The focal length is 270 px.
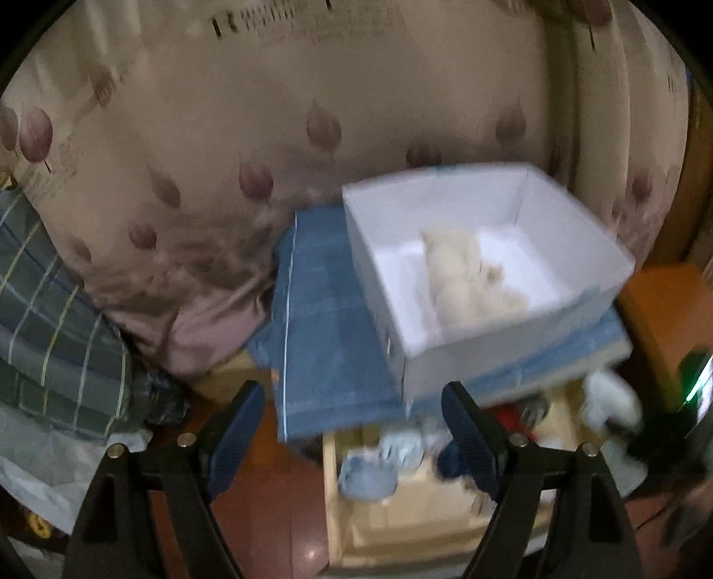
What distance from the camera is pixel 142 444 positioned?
24.23 inches

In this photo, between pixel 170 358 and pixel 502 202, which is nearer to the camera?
pixel 502 202

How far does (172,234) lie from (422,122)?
50.3 centimetres

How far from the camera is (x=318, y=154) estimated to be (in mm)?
396

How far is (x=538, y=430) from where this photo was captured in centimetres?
33.7

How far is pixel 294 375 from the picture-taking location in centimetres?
30.6

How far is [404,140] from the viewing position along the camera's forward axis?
1.202 ft

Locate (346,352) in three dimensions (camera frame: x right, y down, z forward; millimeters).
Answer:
(-8, 53, 316)

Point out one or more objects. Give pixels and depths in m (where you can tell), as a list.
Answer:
- blue cushion (321, 321): 0.347 m
- white shoe box (592, 232)
- leaf-patterned curtain (267, 133): 0.347 m
- open wooden drawer (401, 526): 0.293 m
- cream rolled garment (463, 276)
- plaid cloth (54, 321)

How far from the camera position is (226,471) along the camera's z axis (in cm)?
6.7

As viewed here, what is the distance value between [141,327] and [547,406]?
934mm

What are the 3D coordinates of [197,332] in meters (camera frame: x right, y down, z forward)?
(-0.393, 0.066, 0.611)

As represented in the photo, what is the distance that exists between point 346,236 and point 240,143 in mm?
236

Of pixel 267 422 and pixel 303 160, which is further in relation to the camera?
pixel 267 422

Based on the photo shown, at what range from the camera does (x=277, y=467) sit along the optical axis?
0.658 m

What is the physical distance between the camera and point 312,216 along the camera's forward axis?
0.500m

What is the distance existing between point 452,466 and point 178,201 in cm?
60.5

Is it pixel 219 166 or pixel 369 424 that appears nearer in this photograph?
pixel 369 424
